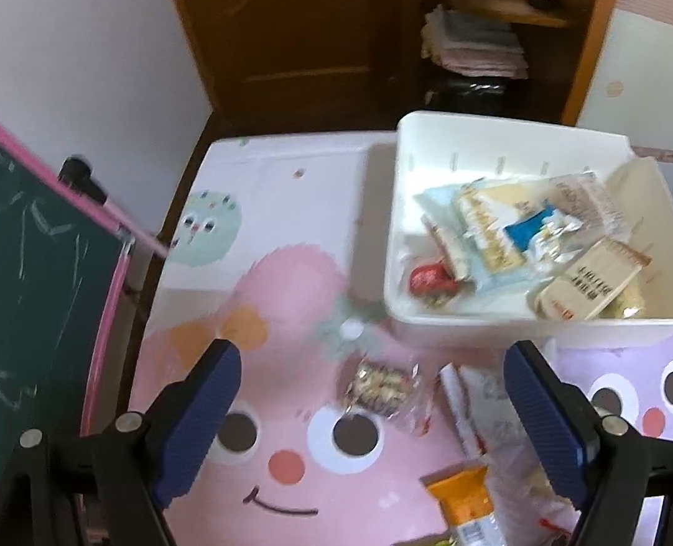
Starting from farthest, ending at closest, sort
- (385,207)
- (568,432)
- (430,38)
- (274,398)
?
(430,38), (385,207), (274,398), (568,432)

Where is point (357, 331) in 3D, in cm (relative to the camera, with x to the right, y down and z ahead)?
(2.0, 5.7, 37.2)

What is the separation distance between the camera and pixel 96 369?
0.531 metres

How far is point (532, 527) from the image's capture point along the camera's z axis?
0.252m

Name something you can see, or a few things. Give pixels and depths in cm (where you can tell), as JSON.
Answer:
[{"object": "clear nut packet", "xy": [380, 386]}, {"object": "white bin", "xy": [551, 330], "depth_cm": 27.3}, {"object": "orange bar", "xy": [464, 497], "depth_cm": 26.5}]

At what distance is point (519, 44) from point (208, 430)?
1.268 metres

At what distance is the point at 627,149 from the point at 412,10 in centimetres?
110.7

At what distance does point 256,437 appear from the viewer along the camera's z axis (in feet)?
1.086

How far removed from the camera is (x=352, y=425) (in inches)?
12.91

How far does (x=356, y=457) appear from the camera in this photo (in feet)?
1.025

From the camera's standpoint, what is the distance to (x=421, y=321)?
10.99 inches

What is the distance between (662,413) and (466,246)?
11.34 inches

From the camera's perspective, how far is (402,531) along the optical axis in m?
0.273

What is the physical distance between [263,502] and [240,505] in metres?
0.023

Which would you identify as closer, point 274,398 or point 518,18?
point 274,398

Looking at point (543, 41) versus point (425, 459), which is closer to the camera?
point (425, 459)

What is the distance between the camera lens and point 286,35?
4.180ft

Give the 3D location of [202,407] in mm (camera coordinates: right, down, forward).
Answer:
(-34, 34, 88)
